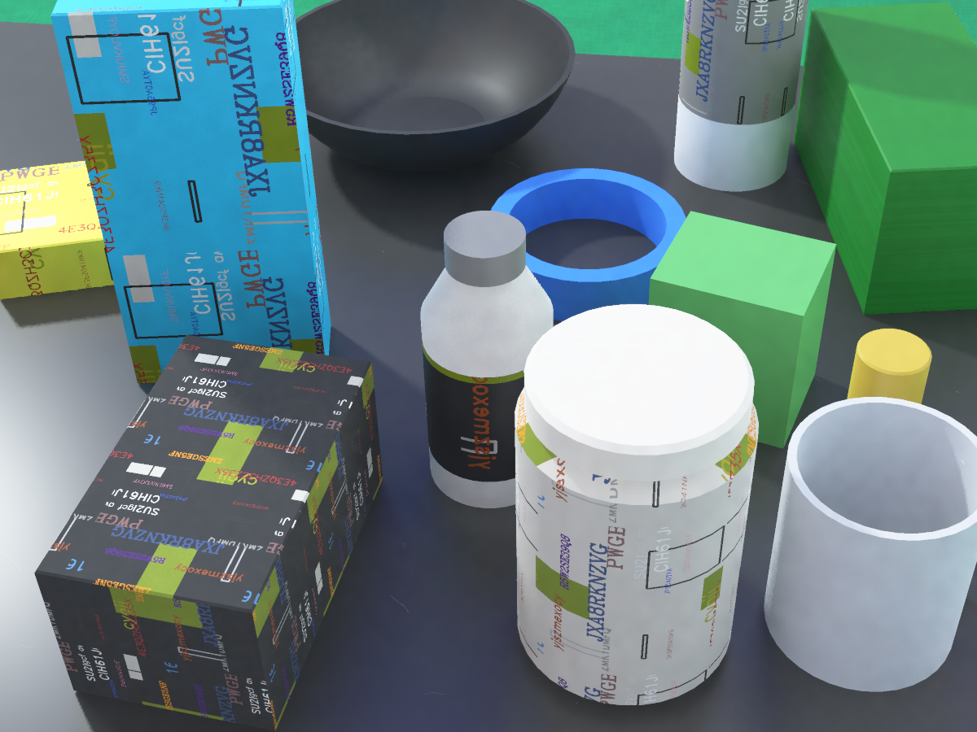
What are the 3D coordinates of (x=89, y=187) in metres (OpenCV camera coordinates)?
(-0.198, -0.089, 0.718)

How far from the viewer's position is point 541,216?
2.393 feet

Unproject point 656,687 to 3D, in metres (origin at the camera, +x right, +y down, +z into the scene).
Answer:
(0.058, 0.111, 0.496)

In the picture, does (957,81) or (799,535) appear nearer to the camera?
(799,535)

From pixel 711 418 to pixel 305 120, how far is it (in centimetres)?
24.6

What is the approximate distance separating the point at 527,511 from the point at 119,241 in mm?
229

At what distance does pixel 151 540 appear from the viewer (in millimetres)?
486

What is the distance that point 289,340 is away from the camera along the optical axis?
633 millimetres

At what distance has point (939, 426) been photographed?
506 millimetres

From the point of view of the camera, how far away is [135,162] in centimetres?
57.1

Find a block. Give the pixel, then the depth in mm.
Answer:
[754, 304], 567 mm

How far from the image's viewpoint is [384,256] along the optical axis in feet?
2.350

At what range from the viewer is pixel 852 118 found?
2.211 ft

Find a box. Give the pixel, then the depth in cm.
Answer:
(199,170), 57.5 cm

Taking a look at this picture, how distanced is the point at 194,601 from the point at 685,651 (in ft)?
0.538

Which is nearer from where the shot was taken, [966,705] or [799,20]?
[966,705]

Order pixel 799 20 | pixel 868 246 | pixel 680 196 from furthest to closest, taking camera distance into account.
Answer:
1. pixel 680 196
2. pixel 799 20
3. pixel 868 246

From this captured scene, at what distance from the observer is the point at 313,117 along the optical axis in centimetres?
72.3

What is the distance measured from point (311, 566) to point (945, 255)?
325mm
